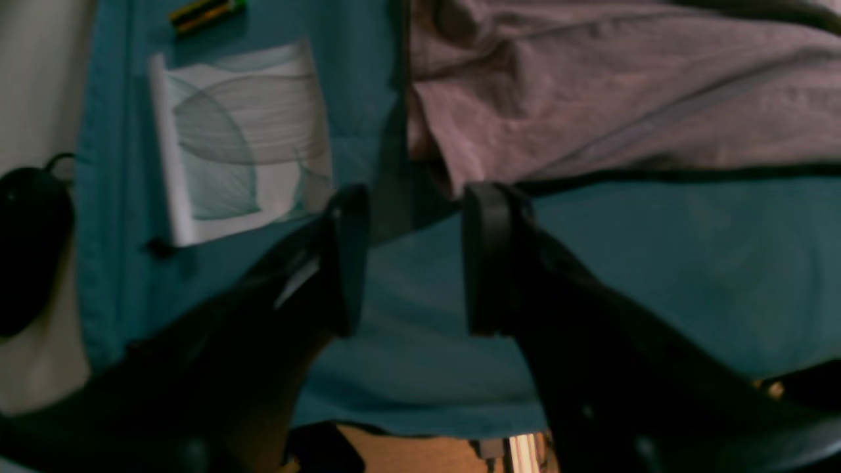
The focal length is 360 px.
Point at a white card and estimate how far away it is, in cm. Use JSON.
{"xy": [246, 140], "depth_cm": 24.0}
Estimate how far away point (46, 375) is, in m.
0.223
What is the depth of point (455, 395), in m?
0.219
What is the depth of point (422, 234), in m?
0.232
